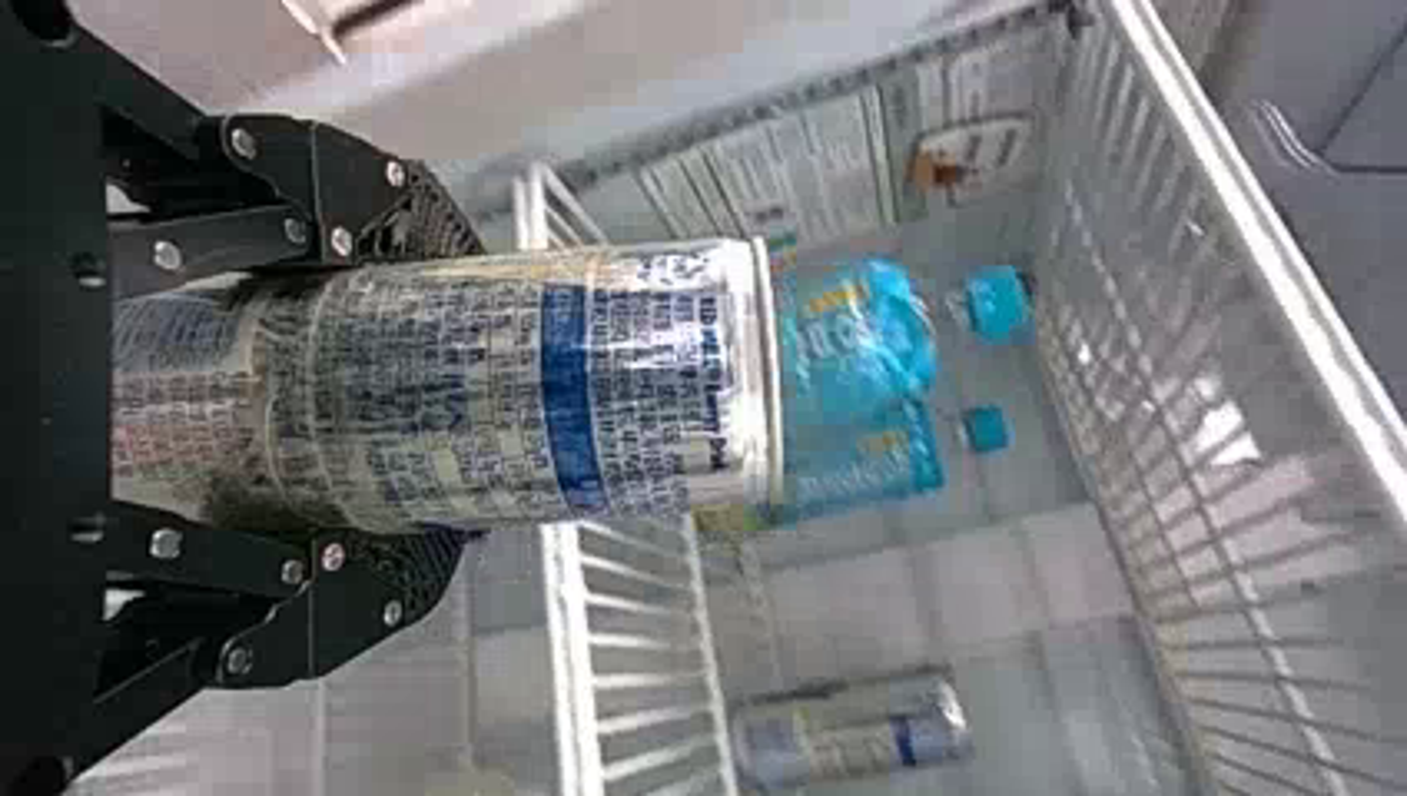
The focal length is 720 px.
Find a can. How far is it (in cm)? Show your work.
Location: (545, 386)
Edges: (434, 263), (453, 525)
Size in pixels = √((453 − 434)² + (525 − 263)²) = 263 px
Actual size ≈ 4.9 cm
Depth = focal length × actual size / size in pixels = 720 × 4.9 / 263 = 13.4 cm
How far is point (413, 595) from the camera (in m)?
0.148
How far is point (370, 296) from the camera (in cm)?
13.3
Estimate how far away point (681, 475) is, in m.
0.127
